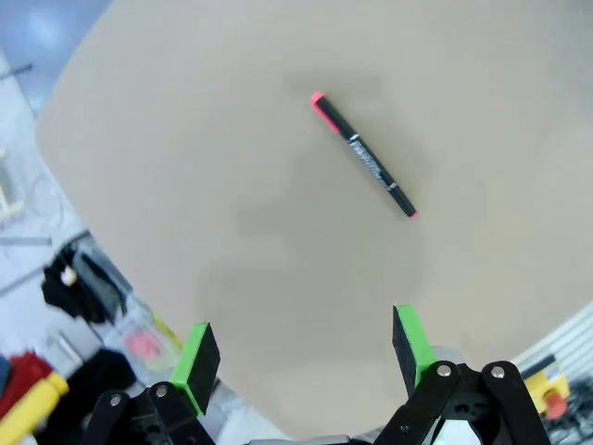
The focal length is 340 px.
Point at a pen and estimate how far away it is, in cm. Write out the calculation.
Position in the image: (364, 155)
Edge pixels: (313, 94), (415, 215)
Span in pixels = √((415 − 313)² + (215 − 94)²) = 158 px
Physical span ≈ 13.4 cm
Distance = focal length × physical span ÷ span in pixels = 340 × 13.4 ÷ 158 = 28.8 cm
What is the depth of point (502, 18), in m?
0.215
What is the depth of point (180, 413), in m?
0.087
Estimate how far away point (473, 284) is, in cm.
29.7
